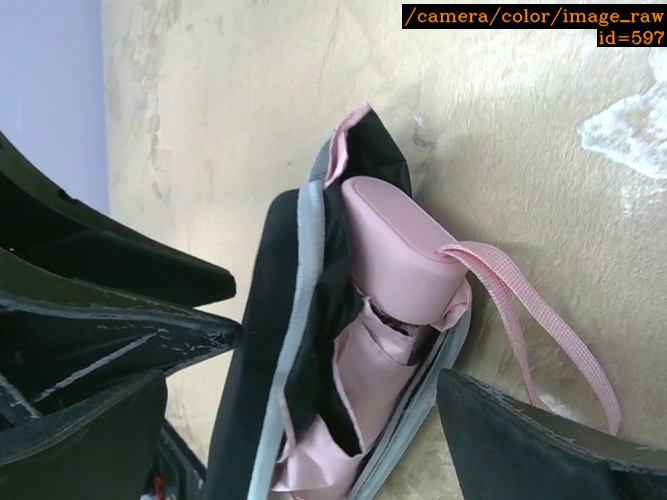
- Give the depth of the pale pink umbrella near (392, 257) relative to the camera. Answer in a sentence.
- The picture puts the pale pink umbrella near (392, 257) at a depth of 141 millimetres.
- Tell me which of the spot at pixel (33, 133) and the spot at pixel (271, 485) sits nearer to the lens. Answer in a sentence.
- In the depth comparison of the spot at pixel (33, 133) and the spot at pixel (271, 485), the closer one is the spot at pixel (271, 485).
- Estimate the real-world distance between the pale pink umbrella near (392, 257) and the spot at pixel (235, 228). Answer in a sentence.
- The spot at pixel (235, 228) lies at a distance from the pale pink umbrella near (392, 257) of about 214 millimetres.
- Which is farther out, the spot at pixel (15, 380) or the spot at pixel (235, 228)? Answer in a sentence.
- For the spot at pixel (15, 380) versus the spot at pixel (235, 228), the deeper object is the spot at pixel (235, 228).
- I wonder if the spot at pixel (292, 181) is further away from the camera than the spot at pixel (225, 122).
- No.
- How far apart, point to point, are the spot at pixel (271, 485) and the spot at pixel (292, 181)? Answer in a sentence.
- Measured in 3D, the distance from the spot at pixel (271, 485) to the spot at pixel (292, 181) is 163 millimetres.
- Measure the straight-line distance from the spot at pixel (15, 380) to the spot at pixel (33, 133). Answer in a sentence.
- As the crow flies, the spot at pixel (15, 380) to the spot at pixel (33, 133) is 668 millimetres.
